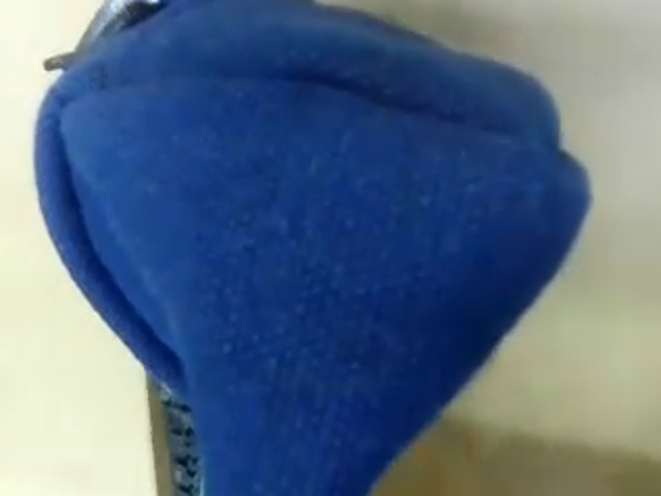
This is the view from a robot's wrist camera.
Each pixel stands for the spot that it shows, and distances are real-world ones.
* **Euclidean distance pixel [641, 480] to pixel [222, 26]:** 23.0 cm
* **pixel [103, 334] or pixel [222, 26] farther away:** pixel [103, 334]
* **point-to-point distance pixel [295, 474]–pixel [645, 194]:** 18.6 cm
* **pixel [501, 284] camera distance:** 7.9 cm
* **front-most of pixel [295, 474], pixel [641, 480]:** pixel [295, 474]
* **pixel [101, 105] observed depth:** 8.3 cm
